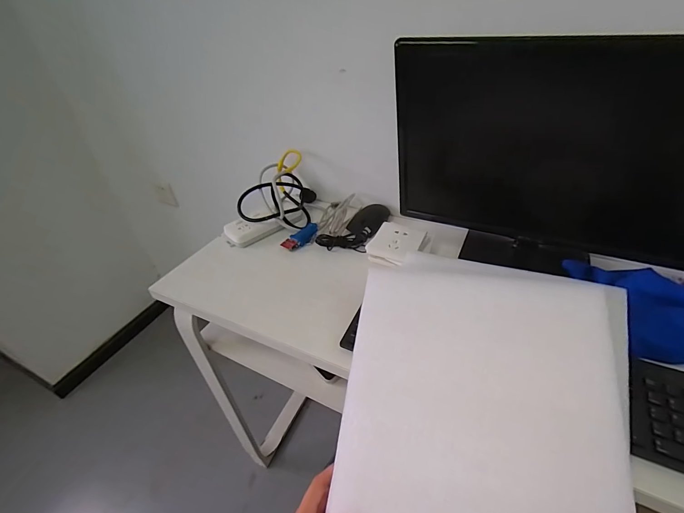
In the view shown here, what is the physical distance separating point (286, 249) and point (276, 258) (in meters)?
0.03

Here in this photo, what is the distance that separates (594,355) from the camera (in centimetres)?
34.9

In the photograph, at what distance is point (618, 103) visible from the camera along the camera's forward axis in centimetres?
50.9

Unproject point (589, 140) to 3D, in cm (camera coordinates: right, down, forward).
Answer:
(38.7, -18.1, 54.3)

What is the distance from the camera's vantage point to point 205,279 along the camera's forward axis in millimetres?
687

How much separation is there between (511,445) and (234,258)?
563 mm

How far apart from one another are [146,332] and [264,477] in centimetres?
80.7

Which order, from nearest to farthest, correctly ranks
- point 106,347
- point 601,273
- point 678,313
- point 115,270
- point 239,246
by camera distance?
point 678,313 → point 601,273 → point 239,246 → point 115,270 → point 106,347

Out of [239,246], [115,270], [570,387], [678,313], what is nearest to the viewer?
[570,387]

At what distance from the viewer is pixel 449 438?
35.4cm

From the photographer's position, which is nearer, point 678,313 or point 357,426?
point 357,426

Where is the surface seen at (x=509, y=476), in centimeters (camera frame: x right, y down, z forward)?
(15.7, 20.6, 32.5)

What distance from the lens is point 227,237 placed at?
72.3 centimetres

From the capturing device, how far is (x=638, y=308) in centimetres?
46.7

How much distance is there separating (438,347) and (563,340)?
128mm

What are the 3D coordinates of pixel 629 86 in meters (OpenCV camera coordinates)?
(0.411, -0.243, 0.496)

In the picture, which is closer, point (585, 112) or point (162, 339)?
point (585, 112)

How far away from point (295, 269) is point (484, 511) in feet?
1.59

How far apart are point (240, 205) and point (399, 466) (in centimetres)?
56.5

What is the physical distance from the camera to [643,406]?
388 millimetres

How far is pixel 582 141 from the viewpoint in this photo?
54.8cm

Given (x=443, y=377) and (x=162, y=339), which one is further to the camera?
(x=162, y=339)

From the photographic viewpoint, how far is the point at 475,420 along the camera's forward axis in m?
0.35
